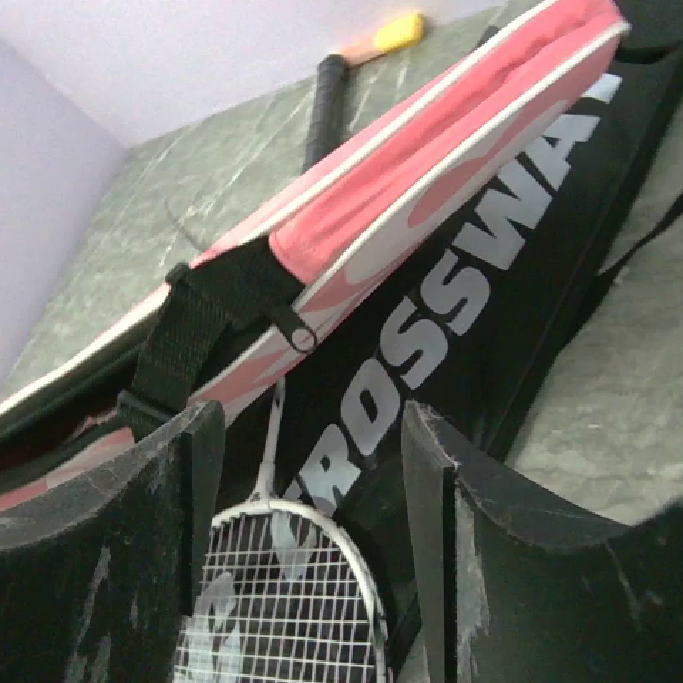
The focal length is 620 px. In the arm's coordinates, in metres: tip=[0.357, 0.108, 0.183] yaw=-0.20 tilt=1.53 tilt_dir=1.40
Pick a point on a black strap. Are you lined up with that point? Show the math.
Black strap: pixel (231, 292)
Going straight down, the gripper lands at: (580, 577)
Gap right in the image: about -0.050 m
Gap up in the image: about 0.075 m
Image right, in the arm's axes = (cos(yaw), sin(yaw)) = (cos(-0.20), sin(-0.20)) = (0.980, -0.199)
Image up, in the arm's axes = (-sin(yaw), cos(yaw)) = (0.199, 0.980)
Move = gap right * image right + gap up * image up = -0.050 * (0.980, -0.199) + 0.075 * (0.199, 0.980) = (-0.034, 0.083) m
Goal = tip + move = (0.357, 0.108) + (-0.034, 0.083) = (0.323, 0.191) m
Length of the move = sqrt((-0.034)^2 + 0.083^2) = 0.090 m
Lined up (within 0.02 m)? 0.090 >= 0.02, so no
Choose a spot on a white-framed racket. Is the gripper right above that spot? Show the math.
White-framed racket: pixel (286, 622)
Going straight down, the gripper lands at: (580, 577)
Gap right in the image: about -0.159 m
Gap up in the image: about 0.003 m
Image right, in the arm's axes = (cos(yaw), sin(yaw)) = (cos(-0.20), sin(-0.20)) = (0.980, -0.199)
Image up, in the arm's axes = (-sin(yaw), cos(yaw)) = (0.199, 0.980)
Move = gap right * image right + gap up * image up = -0.159 * (0.980, -0.199) + 0.003 * (0.199, 0.980) = (-0.155, 0.035) m
Goal = tip + move = (0.357, 0.108) + (-0.155, 0.035) = (0.202, 0.143) m
Length of the move = sqrt((-0.155)^2 + 0.035^2) = 0.159 m
Lined up (within 0.02 m)? 0.159 >= 0.02, so no
